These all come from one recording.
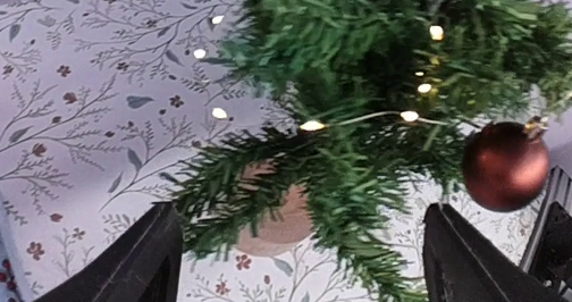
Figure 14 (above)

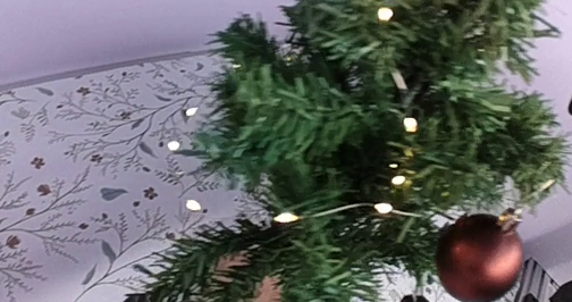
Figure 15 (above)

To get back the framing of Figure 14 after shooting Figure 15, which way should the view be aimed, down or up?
down
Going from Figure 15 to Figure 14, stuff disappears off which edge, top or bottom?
top
